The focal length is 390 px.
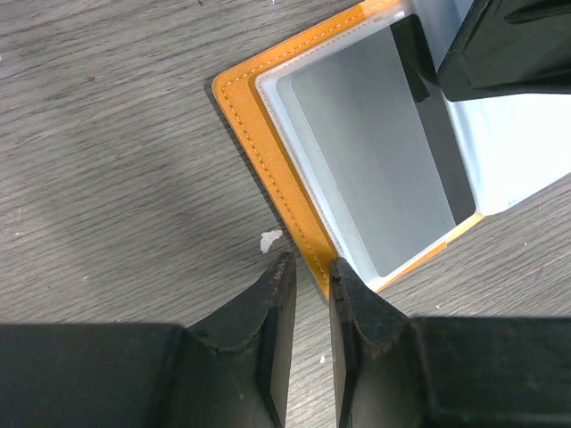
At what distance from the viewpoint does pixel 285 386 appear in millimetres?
109

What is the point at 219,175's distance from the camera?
13.5cm

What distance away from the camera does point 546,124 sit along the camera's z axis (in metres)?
0.148

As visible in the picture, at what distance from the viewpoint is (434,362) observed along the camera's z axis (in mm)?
31

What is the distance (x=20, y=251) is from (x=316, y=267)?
9.7 cm

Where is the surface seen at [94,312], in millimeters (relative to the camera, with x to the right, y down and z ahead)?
(-65, 34, 137)

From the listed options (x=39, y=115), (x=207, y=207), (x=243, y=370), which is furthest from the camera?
(x=207, y=207)

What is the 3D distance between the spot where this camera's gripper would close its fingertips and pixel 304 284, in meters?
0.012

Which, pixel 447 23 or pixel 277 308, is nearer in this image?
pixel 277 308

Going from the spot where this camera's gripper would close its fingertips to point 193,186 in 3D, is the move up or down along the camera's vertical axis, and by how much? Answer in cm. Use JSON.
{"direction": "up", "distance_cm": 2.8}

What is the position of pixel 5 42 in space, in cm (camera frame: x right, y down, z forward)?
(-7.5, -4.6, 11.0)

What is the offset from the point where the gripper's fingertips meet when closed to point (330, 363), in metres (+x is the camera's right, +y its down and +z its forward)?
(0.011, 0.048, 0.022)

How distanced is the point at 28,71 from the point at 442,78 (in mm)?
124

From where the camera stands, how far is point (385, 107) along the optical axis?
13.6cm

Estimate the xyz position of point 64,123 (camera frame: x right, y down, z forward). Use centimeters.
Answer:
(-6.5, -2.7, 11.9)

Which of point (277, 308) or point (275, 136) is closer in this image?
point (277, 308)

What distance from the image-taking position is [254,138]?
0.130 m

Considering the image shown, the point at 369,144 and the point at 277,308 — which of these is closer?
the point at 277,308

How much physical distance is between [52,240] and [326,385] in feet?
0.411

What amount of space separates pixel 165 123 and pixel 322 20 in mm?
63

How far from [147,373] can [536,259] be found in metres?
0.213

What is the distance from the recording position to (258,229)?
0.144 metres

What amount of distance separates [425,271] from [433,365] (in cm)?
15.1

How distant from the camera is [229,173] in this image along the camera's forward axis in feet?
0.446

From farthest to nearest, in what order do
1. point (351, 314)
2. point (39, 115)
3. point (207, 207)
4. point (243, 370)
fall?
point (207, 207) > point (39, 115) > point (351, 314) > point (243, 370)

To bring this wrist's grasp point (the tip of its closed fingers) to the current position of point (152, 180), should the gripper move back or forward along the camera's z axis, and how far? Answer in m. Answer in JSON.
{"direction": "back", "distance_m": 0.019}

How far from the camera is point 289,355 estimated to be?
0.123 meters
